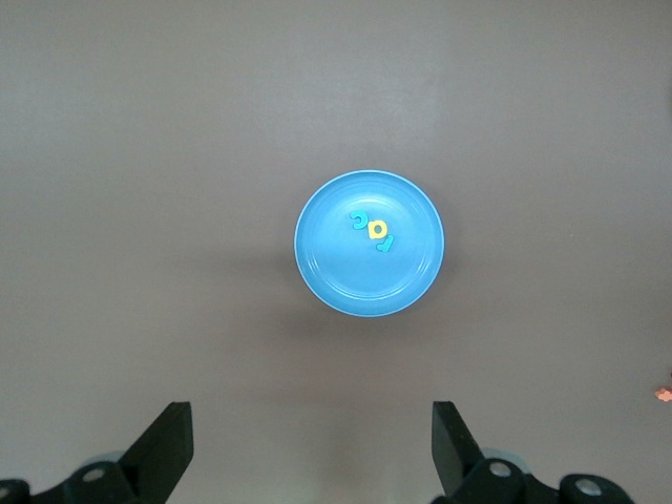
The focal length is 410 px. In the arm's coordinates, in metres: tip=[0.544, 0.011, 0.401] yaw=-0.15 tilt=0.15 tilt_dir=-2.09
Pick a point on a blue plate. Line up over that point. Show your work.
Blue plate: at (370, 231)
Going straight down, the gripper lands at: (347, 234)
Error right in the image ≈ 0.031 m
Error up in the image ≈ 0.005 m
Image right, in the arm's axes = (cos(yaw), sin(yaw)) = (cos(-0.15), sin(-0.15)) = (0.989, -0.149)
Image up, in the arm's axes = (-sin(yaw), cos(yaw)) = (0.149, 0.989)
Move = error right · image right + error up · image up = 0.031 · (0.989, -0.149) + 0.005 · (0.149, 0.989) = (0.031, 0.000) m
Goal = tip + move = (0.544, 0.011) + (0.031, 0.000) = (0.575, 0.011) m
Length of the move = √(0.031² + 0.000²) = 0.031 m
Lined up before moving (within 0.02 m)? 0.031 ≥ 0.02, so no
